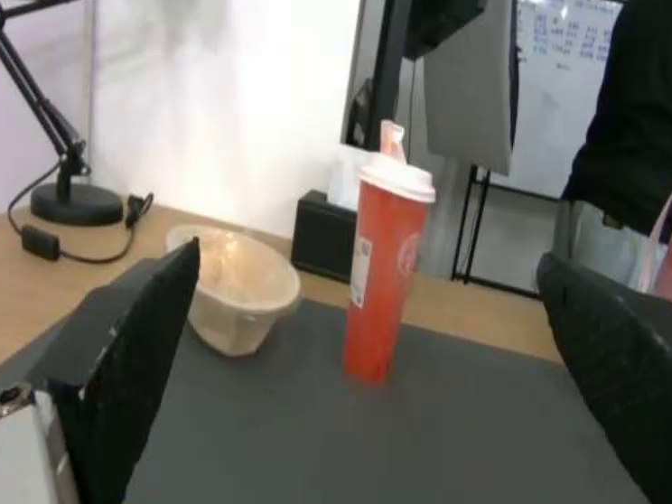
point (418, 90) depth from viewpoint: 304.7cm
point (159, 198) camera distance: 94.8cm
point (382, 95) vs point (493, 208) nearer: Point (382, 95)
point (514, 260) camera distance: 312.1cm
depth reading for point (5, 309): 47.1cm
